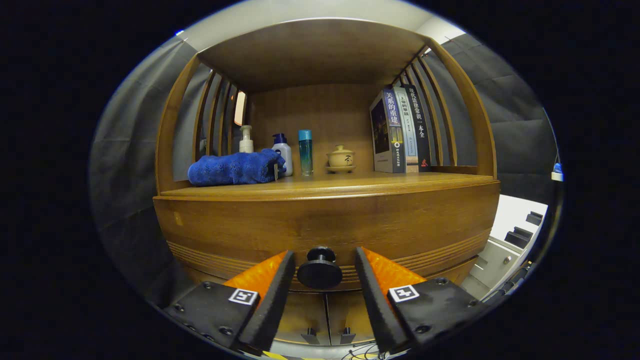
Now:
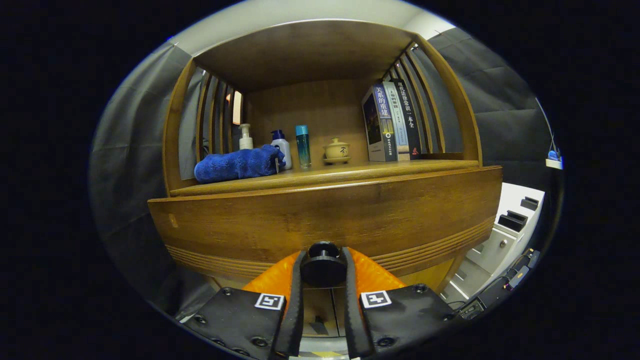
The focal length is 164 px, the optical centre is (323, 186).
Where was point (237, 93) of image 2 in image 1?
[241, 93]
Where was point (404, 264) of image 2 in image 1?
hidden
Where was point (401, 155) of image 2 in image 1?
[410, 166]
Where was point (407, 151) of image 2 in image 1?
[416, 162]
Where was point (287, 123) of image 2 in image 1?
[290, 127]
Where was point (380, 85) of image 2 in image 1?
[390, 90]
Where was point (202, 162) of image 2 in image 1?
[196, 164]
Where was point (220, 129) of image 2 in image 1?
[220, 130]
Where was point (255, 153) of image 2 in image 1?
[251, 157]
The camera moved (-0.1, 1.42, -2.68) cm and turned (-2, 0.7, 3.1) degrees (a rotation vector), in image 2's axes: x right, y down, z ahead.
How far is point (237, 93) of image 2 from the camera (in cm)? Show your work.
Same point in image 1: (241, 93)
Lens distortion: too large to triangulate
Depth: about 46.1 cm
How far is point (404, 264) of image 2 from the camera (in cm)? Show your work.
Same point in image 1: hidden, so can't triangulate
Depth: about 16.0 cm
